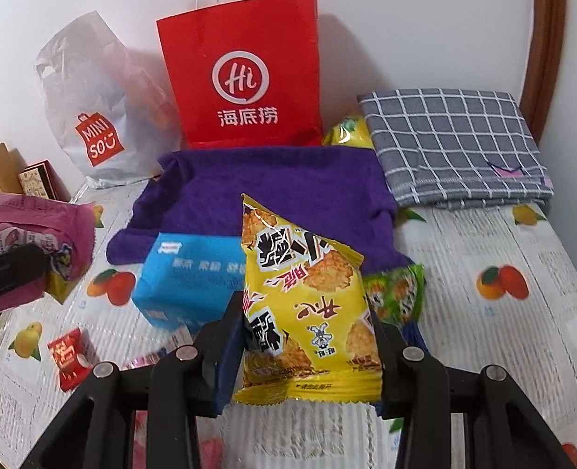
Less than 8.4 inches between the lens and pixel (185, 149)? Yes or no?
No.
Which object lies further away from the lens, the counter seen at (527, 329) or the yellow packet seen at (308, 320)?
The counter.
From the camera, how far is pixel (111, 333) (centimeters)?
27.0 centimeters.
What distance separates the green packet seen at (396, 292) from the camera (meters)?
0.242 meters.
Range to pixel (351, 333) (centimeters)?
8.2 centimeters.
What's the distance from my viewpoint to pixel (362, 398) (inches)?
2.8 inches.
